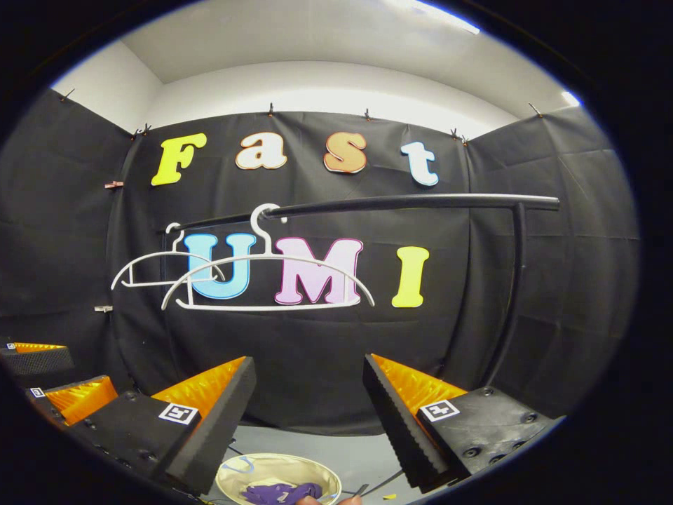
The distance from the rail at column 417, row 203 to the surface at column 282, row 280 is 69.1 cm.
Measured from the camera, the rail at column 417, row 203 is 25.6 cm away.
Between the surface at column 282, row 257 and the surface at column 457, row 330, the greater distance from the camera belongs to the surface at column 457, row 330.
